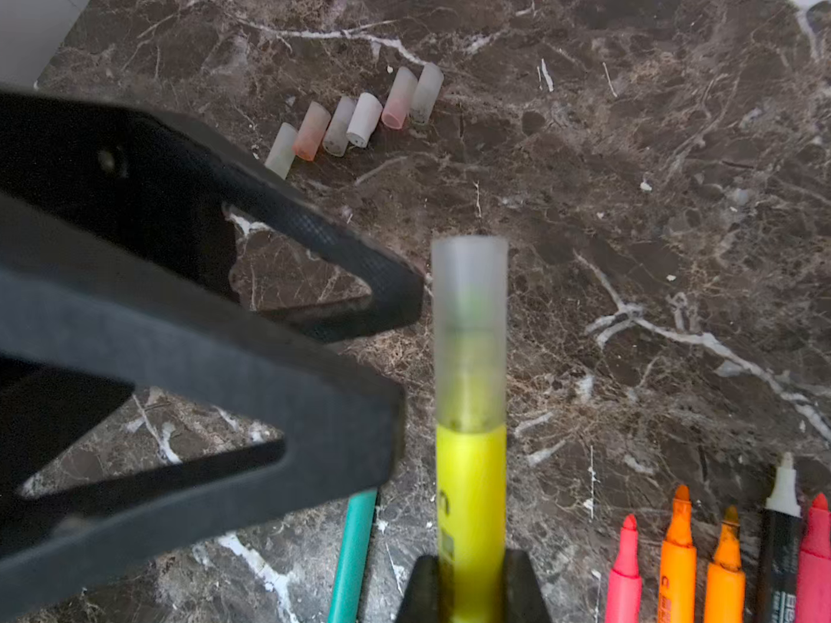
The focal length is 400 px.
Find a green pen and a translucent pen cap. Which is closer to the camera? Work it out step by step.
Green pen: at (346, 572), depth ~ 21.7 cm
Translucent pen cap: at (471, 258), depth ~ 7.3 cm
Depths: 7.3 < 21.7
Closer: translucent pen cap
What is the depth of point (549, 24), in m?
0.280
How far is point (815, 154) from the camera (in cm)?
22.5
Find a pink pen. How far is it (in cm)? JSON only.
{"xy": [625, 584], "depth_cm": 18.8}
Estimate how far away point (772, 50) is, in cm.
24.3
